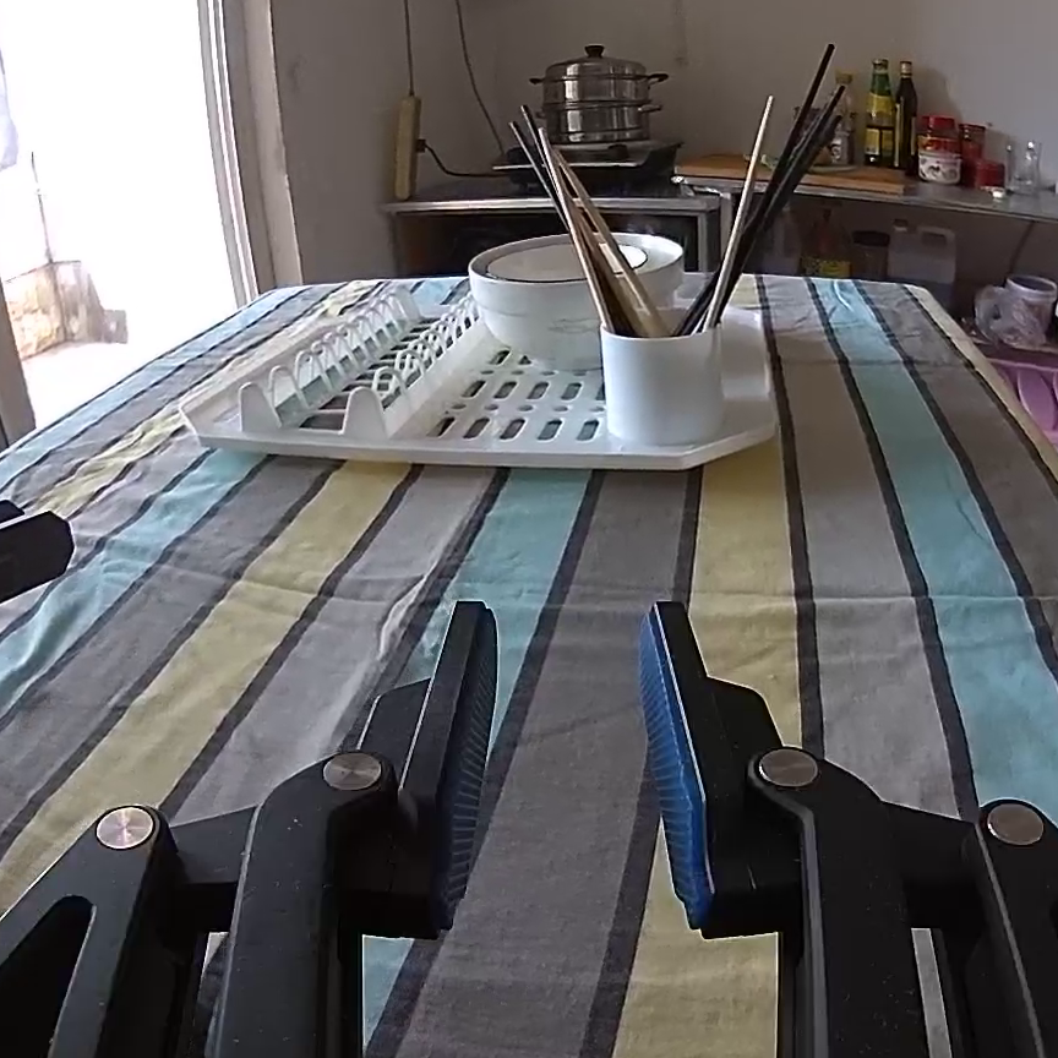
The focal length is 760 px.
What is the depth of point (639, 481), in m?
0.395
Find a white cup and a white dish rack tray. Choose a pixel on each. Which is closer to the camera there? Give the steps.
White cup: pixel (665, 386), depth ≈ 39.2 cm
White dish rack tray: pixel (441, 359), depth ≈ 53.2 cm
Compare the depths: 39.2 < 53.2
Closer to the camera: white cup
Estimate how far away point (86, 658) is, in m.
0.275
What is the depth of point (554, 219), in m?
1.627
